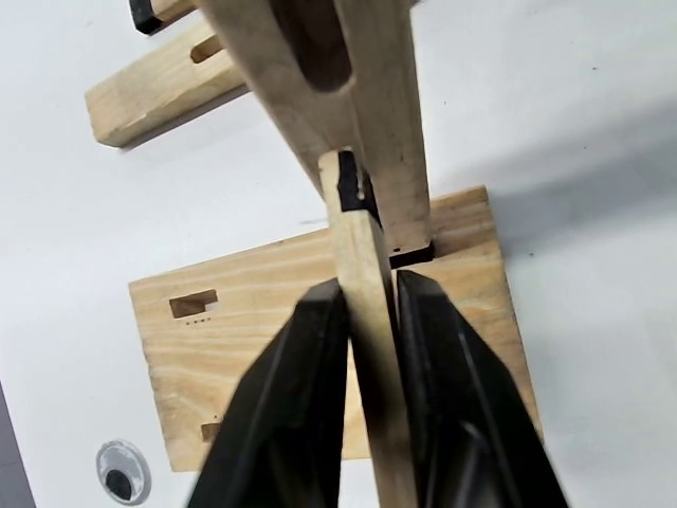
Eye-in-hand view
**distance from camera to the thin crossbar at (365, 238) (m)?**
The thin crossbar at (365, 238) sits about 0.081 m away.

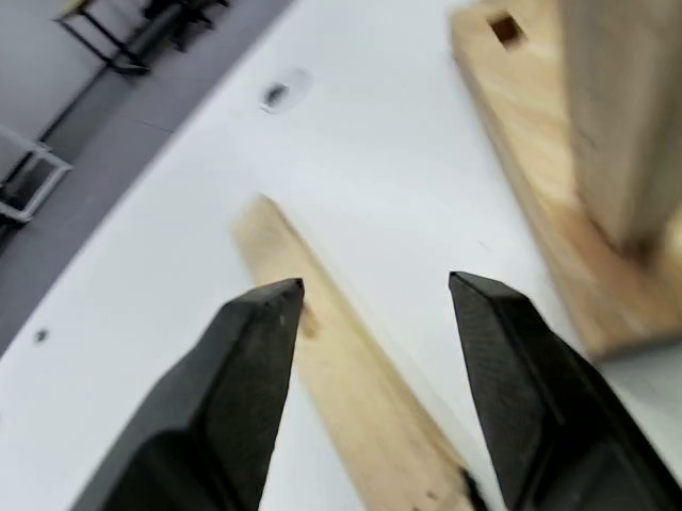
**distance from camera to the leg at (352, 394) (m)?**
The leg at (352, 394) sits about 0.168 m away.

